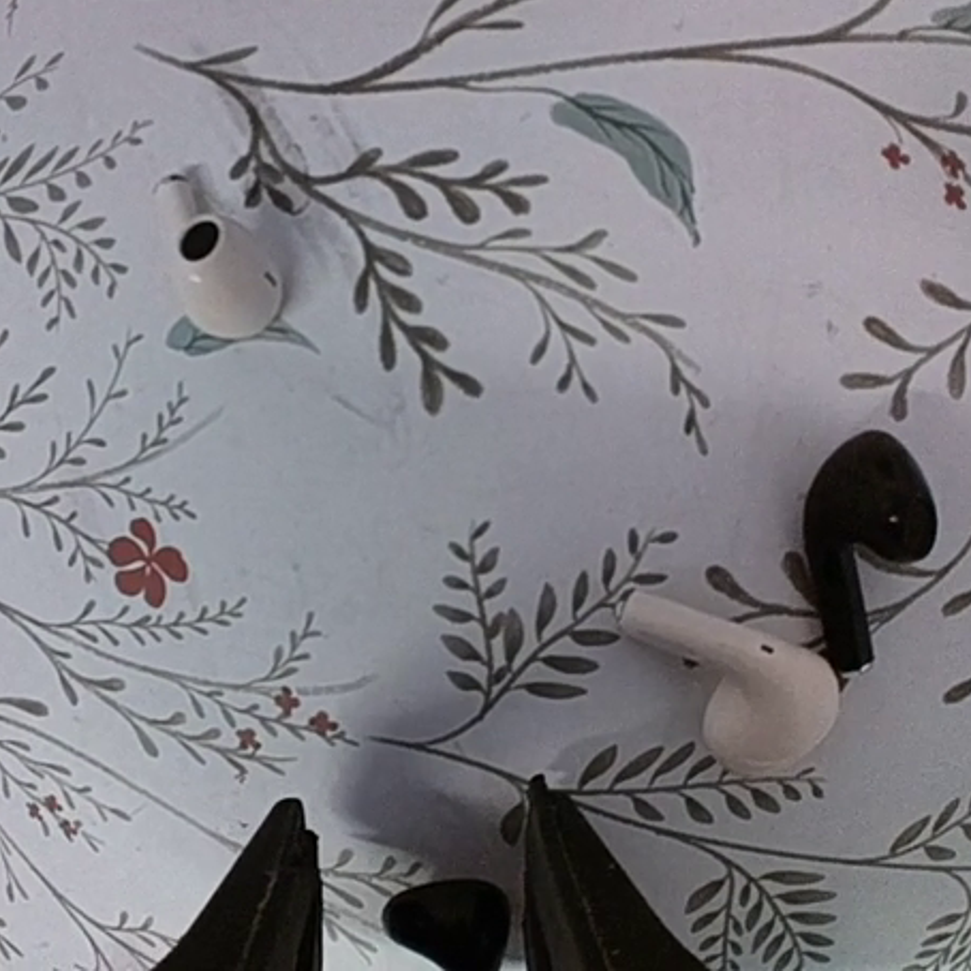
Input: To crop the white earbud near (225,274) out of this picture while leaving the black earbud near (871,501) in, which edge, right or left, should the crop come from? Format: JSON
Output: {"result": "left"}
Input: Suppose the picture is spun 180°: on which side of the white earbud near (225,274) does the black earbud near (871,501) land, right or left? Format: JSON
Output: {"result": "left"}
